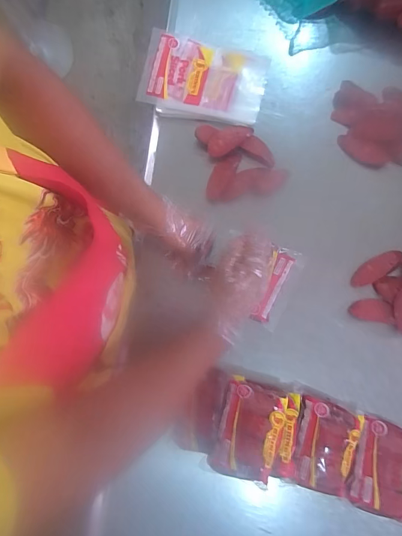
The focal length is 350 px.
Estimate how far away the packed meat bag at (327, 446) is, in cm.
56.4
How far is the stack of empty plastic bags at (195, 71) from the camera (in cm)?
69.9
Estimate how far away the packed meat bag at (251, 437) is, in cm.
52.7
